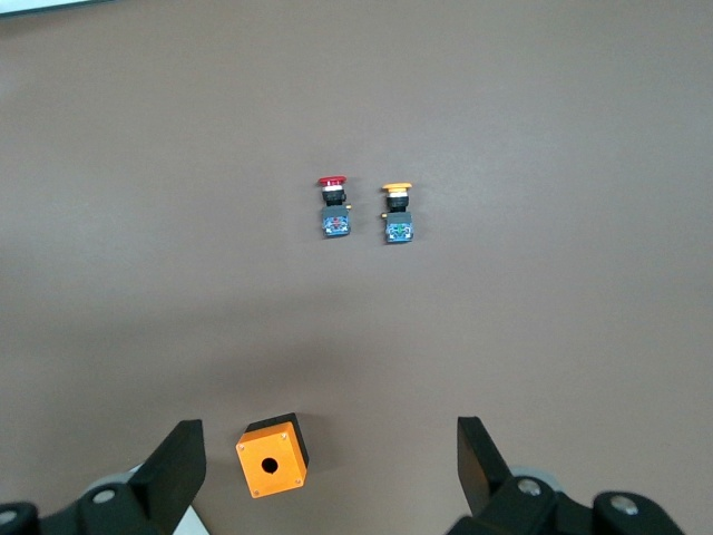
Q: Depth to the point at <107, 211>, please. (Unit: cm) Answer in JSON.
A: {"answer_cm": 60}
Q: how far away is the red-capped button at <332, 206> from the camera in this shot
(Unit: cm) Answer in JSON.
A: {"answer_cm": 56}
Q: Please tell me the depth of the cabinet at <273, 455> as seen from the camera. (Unit: cm) Answer in JSON.
A: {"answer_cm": 56}
Q: If I'm looking through this camera, how far away is the point at <139, 441>, in cm? Answer in JSON.
A: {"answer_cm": 63}
